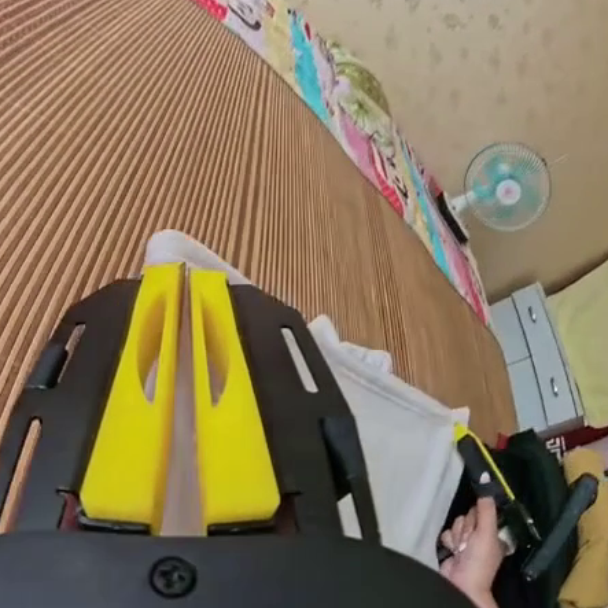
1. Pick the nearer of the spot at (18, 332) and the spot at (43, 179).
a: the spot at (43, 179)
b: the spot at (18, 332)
b
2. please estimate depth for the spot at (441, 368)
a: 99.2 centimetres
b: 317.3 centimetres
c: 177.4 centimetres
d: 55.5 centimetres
a
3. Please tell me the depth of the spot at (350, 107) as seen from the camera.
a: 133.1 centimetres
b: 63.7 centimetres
a
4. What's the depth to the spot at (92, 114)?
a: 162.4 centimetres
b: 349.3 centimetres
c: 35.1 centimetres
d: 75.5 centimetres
c
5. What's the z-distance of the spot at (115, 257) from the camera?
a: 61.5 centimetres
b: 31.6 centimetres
b
